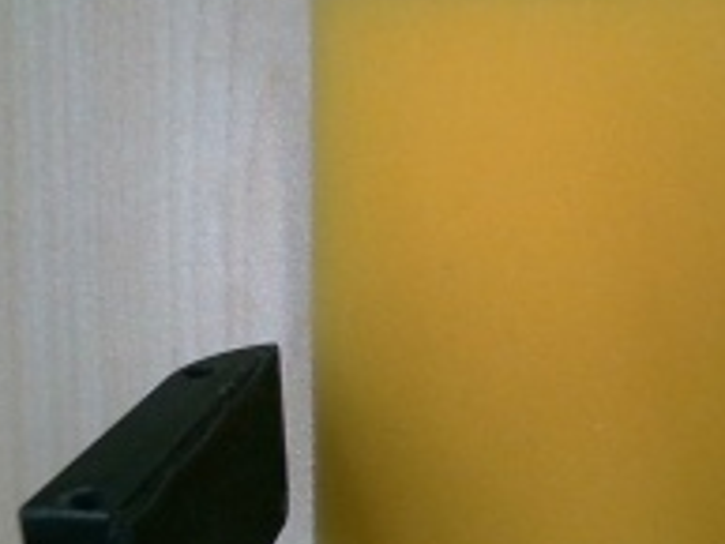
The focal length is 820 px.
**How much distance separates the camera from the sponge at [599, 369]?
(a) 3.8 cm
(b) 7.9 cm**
b

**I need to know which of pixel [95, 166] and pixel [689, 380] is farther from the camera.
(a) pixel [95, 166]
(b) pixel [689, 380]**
a

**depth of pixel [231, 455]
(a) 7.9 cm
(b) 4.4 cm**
a

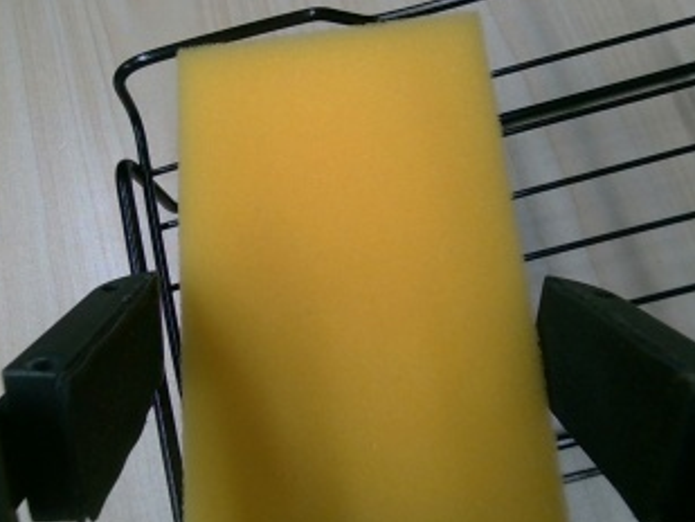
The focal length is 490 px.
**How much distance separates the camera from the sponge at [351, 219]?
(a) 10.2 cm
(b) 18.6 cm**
a

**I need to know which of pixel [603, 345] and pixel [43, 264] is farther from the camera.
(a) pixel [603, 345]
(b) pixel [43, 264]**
b

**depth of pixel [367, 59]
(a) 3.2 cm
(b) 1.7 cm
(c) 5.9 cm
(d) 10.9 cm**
d

